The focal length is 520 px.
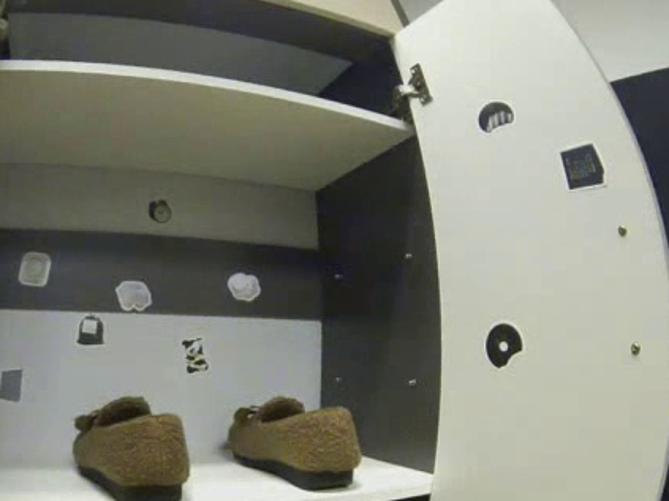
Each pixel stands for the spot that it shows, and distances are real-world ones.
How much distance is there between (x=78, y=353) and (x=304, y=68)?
0.548m

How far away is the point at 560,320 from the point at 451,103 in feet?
0.901

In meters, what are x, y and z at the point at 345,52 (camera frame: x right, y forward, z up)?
(0.041, 0.661, 0.310)

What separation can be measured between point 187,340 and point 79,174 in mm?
291

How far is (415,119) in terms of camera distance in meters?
0.580

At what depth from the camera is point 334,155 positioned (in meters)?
0.651

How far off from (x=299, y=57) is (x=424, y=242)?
1.105 ft

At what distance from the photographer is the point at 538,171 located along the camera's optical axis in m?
0.426

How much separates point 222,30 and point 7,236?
41.1cm

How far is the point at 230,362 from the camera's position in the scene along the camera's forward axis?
25.69 inches

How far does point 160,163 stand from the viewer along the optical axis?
62.8cm

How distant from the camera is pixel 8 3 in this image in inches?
17.40

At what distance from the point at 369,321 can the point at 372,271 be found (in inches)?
2.79

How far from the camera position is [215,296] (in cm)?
66.2

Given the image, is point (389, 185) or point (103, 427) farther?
point (389, 185)

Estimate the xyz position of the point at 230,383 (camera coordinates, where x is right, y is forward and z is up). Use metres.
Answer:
(-0.137, 0.648, -0.203)

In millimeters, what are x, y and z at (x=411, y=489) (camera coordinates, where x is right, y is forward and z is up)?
(93, 447, -252)

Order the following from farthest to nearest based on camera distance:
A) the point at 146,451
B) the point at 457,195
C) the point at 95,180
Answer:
the point at 95,180, the point at 457,195, the point at 146,451

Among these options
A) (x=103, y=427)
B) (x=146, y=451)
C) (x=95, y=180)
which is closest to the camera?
(x=146, y=451)

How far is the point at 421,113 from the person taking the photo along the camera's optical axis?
0.568 m

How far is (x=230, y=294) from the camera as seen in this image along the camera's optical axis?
0.673 metres

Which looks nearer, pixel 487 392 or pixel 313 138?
pixel 487 392

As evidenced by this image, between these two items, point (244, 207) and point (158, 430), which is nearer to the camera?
point (158, 430)
